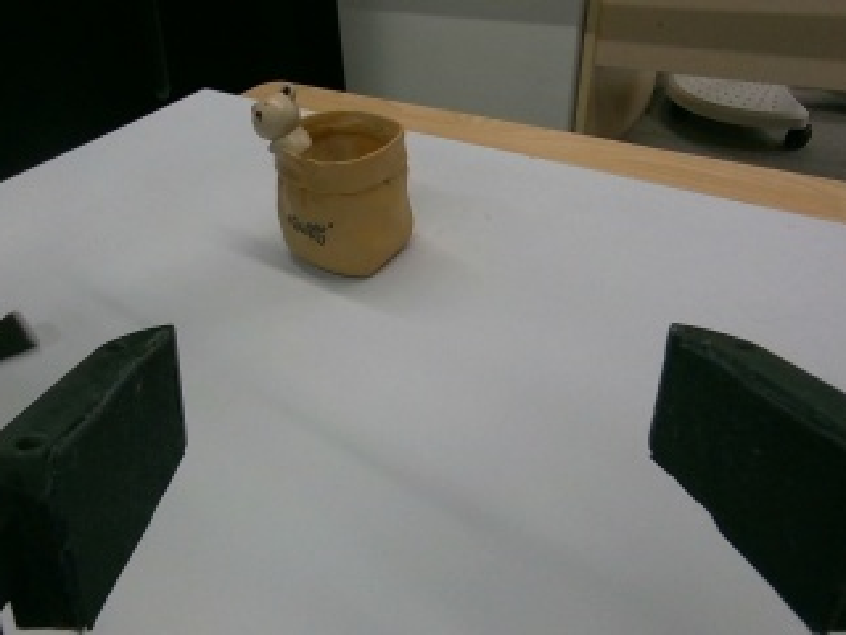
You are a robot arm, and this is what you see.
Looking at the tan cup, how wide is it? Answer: 7.4 centimetres
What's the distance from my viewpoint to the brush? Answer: 33.0 centimetres
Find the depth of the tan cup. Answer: 31.9 centimetres
